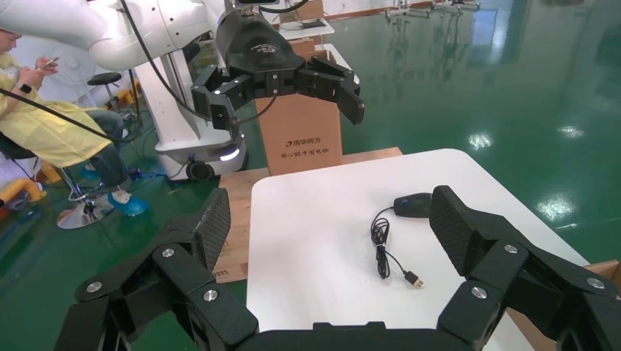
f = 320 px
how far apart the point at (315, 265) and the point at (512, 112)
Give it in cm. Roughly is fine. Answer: ~224 centimetres
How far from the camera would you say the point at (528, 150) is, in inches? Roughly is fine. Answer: ~73 inches
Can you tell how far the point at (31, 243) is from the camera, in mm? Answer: ~1805 millimetres
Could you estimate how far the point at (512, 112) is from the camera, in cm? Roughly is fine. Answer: ~221 centimetres
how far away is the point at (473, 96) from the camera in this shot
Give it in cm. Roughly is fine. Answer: ~244 centimetres
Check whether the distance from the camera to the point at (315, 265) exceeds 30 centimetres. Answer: Yes
